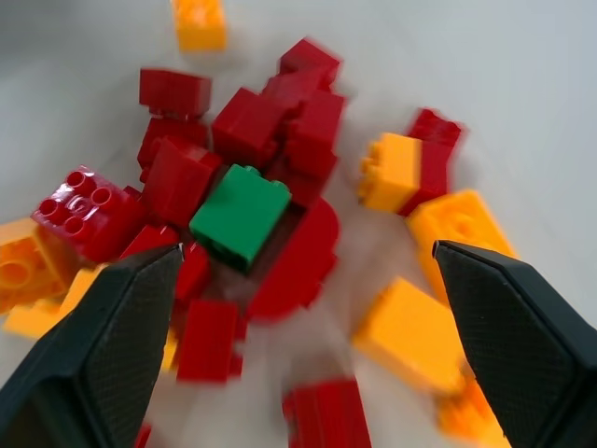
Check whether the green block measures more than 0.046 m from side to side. No
